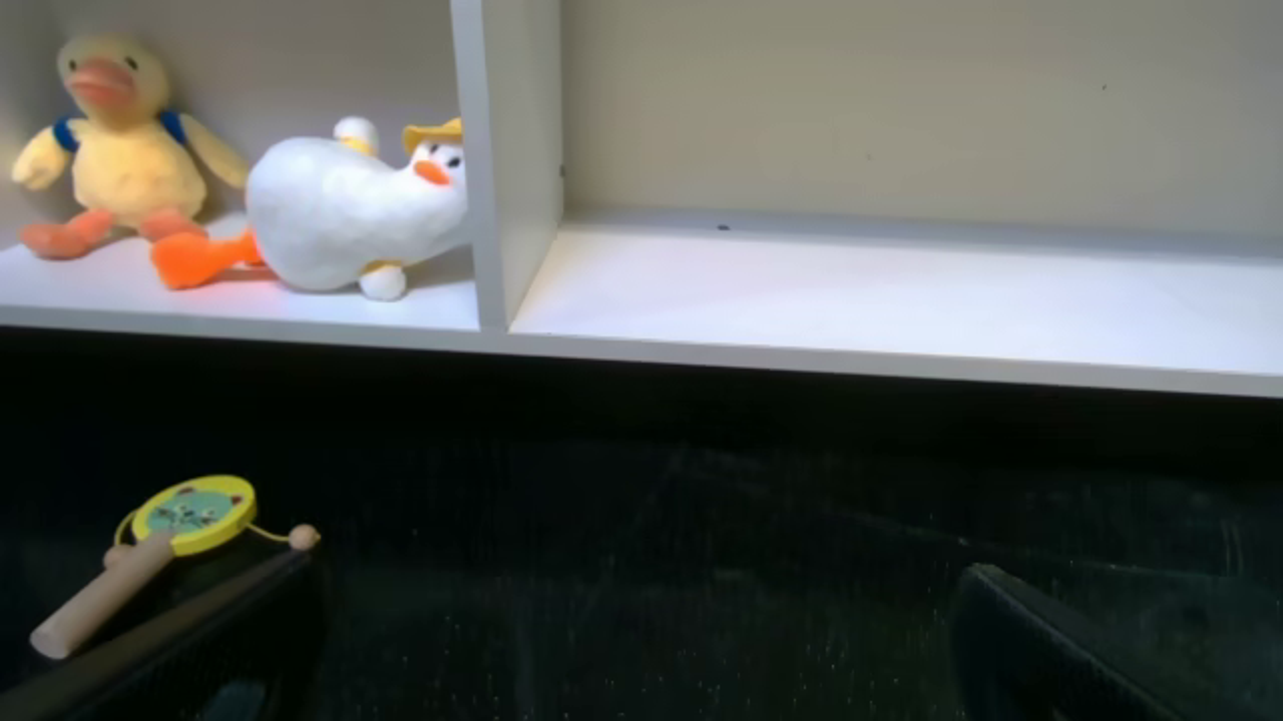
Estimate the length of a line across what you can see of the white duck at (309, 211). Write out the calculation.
Physical size ≈ 7.4 cm
Endpoints: (308, 290), (311, 139)
Size in pixels = √((311 − 308)² + (290 − 139)²) = 151 px
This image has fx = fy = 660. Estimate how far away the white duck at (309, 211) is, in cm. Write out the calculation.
Distance from the camera = focal length × physical size / size in pixels = 660 × 7.4 / 151 = 32.3 cm
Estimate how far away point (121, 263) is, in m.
0.370
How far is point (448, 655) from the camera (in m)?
0.264
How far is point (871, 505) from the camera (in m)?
0.344
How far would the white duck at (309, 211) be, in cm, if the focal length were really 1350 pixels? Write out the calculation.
Distance from the camera = focal length × physical size / size in pixels = 1350 × 7.4 / 151 = 66.2 cm
